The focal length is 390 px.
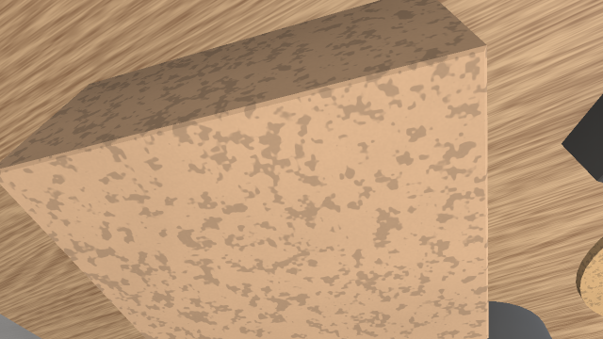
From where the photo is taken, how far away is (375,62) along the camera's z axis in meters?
0.084

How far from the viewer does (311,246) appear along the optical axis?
10.9 centimetres

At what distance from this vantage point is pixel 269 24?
12.7cm

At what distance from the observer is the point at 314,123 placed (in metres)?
0.086

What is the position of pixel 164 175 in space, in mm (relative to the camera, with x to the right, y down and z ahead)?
(-34, 2, 95)

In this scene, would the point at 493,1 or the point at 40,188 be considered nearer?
the point at 40,188

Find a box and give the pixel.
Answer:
(281,183)

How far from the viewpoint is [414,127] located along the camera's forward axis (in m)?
0.086

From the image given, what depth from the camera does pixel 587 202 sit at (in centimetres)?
16.9

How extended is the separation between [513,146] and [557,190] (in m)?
0.034

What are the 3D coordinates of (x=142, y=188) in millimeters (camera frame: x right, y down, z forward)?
(-40, 5, 98)

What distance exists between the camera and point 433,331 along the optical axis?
0.435 ft

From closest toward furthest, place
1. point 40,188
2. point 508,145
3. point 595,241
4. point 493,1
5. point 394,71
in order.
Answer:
point 394,71
point 40,188
point 493,1
point 508,145
point 595,241

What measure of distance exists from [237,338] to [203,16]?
0.112m

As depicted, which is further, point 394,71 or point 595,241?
point 595,241

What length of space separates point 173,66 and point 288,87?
59 millimetres

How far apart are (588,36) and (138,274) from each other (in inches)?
6.45

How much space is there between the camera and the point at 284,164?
9.2 cm
